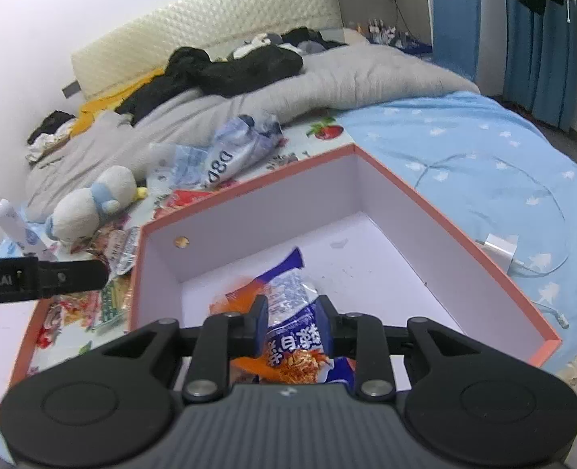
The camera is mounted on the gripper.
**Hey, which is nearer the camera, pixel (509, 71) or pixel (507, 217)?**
pixel (507, 217)

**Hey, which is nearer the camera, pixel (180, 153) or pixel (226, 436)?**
pixel (226, 436)

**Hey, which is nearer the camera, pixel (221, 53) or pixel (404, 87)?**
pixel (404, 87)

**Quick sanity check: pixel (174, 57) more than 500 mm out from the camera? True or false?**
true

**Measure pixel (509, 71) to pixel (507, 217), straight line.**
2122 mm

